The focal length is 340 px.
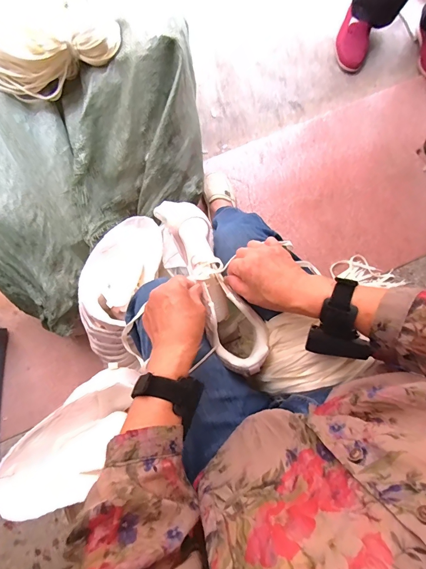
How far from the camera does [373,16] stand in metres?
1.001

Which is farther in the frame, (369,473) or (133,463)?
(133,463)

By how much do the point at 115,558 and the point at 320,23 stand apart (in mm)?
1339

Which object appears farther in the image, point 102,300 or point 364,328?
point 102,300

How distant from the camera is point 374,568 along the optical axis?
0.570 feet

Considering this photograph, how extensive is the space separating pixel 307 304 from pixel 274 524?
21.2cm

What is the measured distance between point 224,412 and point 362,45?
1.144 metres

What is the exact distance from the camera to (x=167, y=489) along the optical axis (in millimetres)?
287

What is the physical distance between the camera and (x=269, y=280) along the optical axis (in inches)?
15.64

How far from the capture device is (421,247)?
96.6 cm

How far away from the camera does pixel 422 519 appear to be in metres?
0.182

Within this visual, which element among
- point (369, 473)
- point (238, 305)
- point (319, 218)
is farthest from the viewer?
point (319, 218)

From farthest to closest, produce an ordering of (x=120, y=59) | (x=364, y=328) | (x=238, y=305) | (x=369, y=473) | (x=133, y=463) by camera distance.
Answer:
(x=120, y=59)
(x=238, y=305)
(x=364, y=328)
(x=133, y=463)
(x=369, y=473)

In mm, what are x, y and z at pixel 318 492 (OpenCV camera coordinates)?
(75, 149, 242)

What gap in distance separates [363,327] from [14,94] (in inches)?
28.75

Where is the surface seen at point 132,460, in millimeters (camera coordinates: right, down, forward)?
(-68, 148, 284)

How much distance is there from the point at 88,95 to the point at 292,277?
0.554 metres

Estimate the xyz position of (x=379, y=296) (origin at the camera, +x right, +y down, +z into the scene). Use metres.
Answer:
(0.170, 0.012, 0.345)

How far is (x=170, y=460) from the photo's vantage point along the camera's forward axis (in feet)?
0.983

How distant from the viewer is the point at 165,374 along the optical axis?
33.7cm

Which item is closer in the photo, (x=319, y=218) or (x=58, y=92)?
(x=58, y=92)

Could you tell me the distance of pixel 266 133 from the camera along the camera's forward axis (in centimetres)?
101.2

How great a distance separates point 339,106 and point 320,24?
27.3 centimetres
